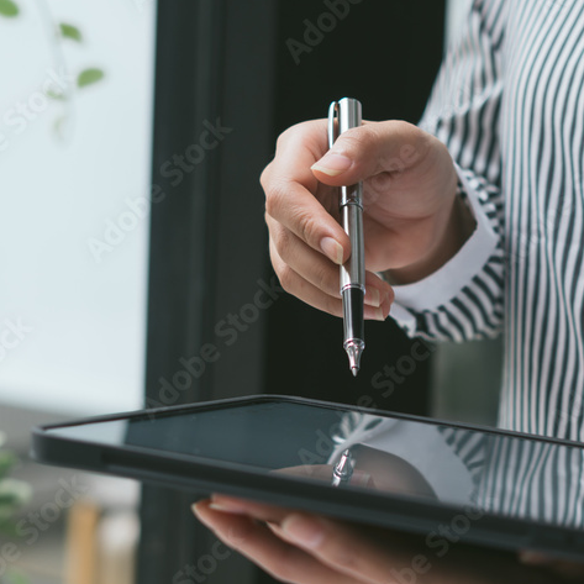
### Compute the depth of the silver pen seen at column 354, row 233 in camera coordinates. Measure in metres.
Roughly 0.659 m.

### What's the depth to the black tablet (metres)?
Roughly 0.536 m.

